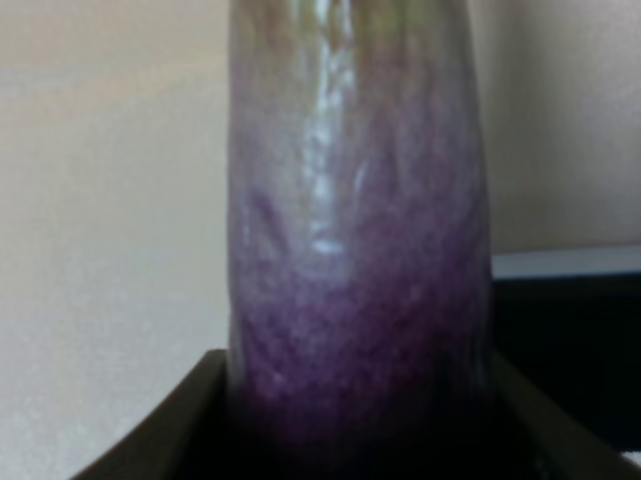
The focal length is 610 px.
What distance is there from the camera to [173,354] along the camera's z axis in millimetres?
203

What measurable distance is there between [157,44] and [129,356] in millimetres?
100

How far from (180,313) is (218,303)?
0.043 feet

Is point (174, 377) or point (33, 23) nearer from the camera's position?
point (33, 23)

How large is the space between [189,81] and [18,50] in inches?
1.98

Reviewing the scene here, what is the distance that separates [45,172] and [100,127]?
0.02 metres

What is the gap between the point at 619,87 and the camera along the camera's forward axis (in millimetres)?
178

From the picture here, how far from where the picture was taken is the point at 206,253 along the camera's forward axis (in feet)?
0.64

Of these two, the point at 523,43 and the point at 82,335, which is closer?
the point at 523,43

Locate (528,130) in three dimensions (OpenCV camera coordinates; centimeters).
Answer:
(6.2, -3.2, 18.2)

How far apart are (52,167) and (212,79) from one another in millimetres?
57

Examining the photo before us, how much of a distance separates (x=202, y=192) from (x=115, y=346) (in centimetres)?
6.1

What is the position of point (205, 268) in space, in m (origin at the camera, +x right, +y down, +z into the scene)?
(-0.036, 0.010, 0.195)

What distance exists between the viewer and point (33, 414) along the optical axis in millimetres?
210

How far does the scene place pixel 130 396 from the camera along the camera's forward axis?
0.21 meters

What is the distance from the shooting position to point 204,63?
0.18 m

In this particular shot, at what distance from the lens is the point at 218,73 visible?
0.18 metres

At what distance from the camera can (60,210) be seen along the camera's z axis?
0.19 metres

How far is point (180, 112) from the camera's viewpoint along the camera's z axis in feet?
0.60

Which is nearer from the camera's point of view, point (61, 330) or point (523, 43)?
point (523, 43)

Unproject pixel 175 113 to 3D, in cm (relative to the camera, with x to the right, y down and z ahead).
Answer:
(-4.3, -3.7, 18.3)
